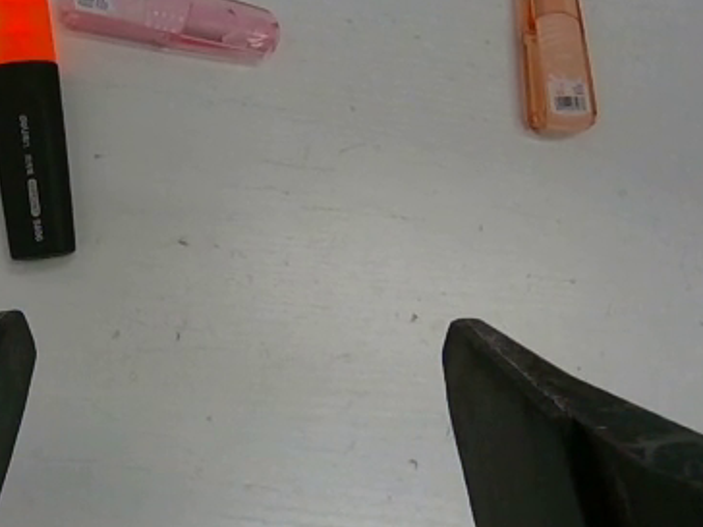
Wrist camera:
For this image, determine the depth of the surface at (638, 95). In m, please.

about 0.335 m

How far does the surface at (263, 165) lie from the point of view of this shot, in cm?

about 29.8 cm

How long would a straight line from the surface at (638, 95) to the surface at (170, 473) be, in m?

about 0.247 m

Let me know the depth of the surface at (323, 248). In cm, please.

about 29.8 cm

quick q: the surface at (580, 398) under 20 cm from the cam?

yep

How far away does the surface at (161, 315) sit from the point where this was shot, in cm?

about 28.2 cm

